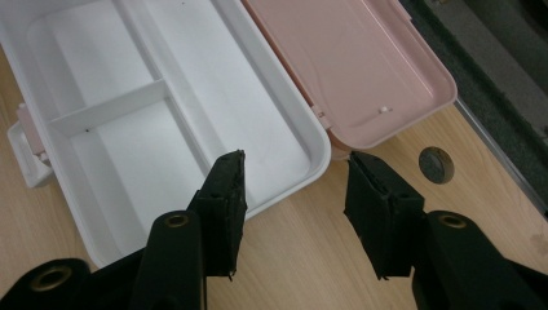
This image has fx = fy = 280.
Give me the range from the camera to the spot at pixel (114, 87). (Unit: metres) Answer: Approximately 0.204 metres.
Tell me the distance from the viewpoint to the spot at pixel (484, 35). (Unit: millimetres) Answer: About 1243 millimetres from the camera.
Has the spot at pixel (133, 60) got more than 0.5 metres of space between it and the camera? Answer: Nope
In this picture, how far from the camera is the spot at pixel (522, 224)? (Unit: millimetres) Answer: Somewhere near 346 millimetres.
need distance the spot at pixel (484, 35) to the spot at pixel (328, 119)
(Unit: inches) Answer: It's about 57.2 inches.
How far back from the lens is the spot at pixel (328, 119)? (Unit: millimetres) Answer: I'd say 221 millimetres.
